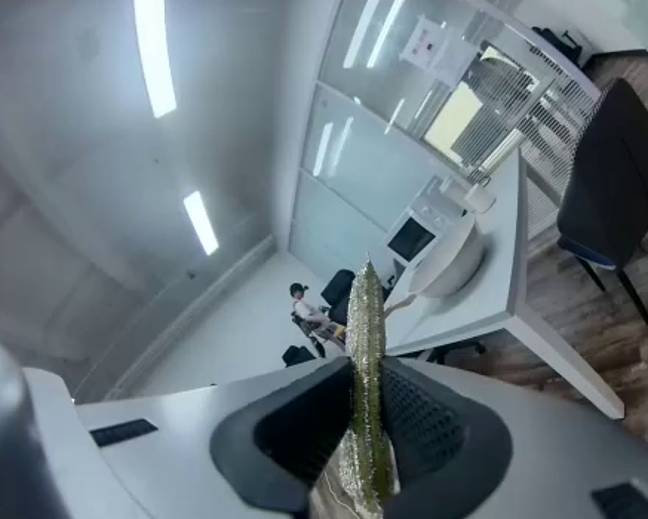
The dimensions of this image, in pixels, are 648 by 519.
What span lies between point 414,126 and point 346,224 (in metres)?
1.584

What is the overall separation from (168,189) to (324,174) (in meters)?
1.876

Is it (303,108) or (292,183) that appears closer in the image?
(303,108)

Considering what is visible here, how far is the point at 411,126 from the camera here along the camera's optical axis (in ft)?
5.201

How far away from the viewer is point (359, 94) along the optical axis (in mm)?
1686

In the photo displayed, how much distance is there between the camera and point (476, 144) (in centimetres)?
132.1

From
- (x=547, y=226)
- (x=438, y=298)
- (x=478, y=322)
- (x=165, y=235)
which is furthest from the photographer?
(x=165, y=235)

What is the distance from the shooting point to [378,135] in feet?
6.042

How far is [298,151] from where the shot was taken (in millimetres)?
2656

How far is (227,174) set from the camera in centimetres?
293.6

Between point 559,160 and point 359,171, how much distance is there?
1821 mm

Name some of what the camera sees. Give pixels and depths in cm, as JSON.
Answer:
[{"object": "scrubber", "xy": [365, 309], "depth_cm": 11.2}]

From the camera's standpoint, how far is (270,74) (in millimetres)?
2155

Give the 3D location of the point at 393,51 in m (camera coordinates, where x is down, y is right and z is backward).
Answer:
(-1.592, 0.463, -1.261)

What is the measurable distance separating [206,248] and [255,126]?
6.021ft

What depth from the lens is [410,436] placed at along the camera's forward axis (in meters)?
0.076

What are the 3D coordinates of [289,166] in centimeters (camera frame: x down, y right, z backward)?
(-124.8, -49.0, -294.4)

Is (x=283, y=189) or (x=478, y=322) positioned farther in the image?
(x=283, y=189)
